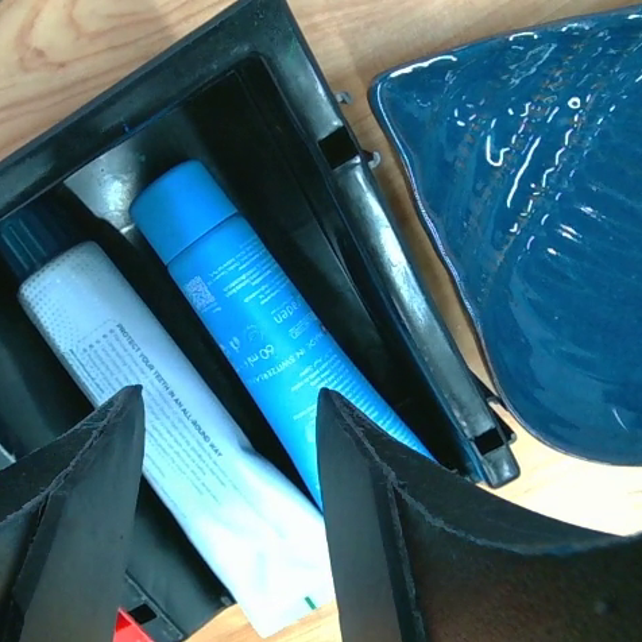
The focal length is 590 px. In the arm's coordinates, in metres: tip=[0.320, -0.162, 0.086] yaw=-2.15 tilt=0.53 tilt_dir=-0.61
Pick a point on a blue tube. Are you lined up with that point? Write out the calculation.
Blue tube: pixel (289, 360)
Where the gripper would land: (227, 344)
Offset right in the picture ≈ 0.019 m
Offset up in the picture ≈ -0.004 m
Picture right, in the arm's axes = (cos(yaw), sin(yaw)) = (cos(-2.15), sin(-2.15)) = (-0.547, -0.837)
Picture up, in the arm's axes = (-sin(yaw), cos(yaw)) = (0.837, -0.547)
Move = offset right × picture right + offset up × picture up = 0.019 × (-0.547, -0.837) + (-0.004) × (0.837, -0.547) = (-0.014, -0.014) m
Goal = tip + move = (0.320, -0.162) + (-0.014, -0.014) = (0.306, -0.176) m
Length of the move = √((-0.014)² + (-0.014)²) = 0.01980 m
Lined up (within 0.02 m)? 0.01980 < 0.02, so yes
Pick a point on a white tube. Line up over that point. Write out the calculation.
White tube: pixel (250, 519)
Where the gripper would land: (227, 344)
Offset right in the picture ≈ 0.008 m
Offset up in the picture ≈ -0.062 m
Picture right, in the arm's axes = (cos(yaw), sin(yaw)) = (cos(-2.15), sin(-2.15)) = (-0.547, -0.837)
Picture up, in the arm's axes = (-sin(yaw), cos(yaw)) = (0.837, -0.547)
Move = offset right × picture right + offset up × picture up = 0.008 × (-0.547, -0.837) + (-0.062) × (0.837, -0.547) = (-0.056, 0.027) m
Goal = tip + move = (0.320, -0.162) + (-0.056, 0.027) = (0.264, -0.135) m
Length of the move = √((-0.056)² + 0.027²) = 0.062 m
Lined up before the move (within 0.02 m)? 0.062 ≥ 0.02, so no
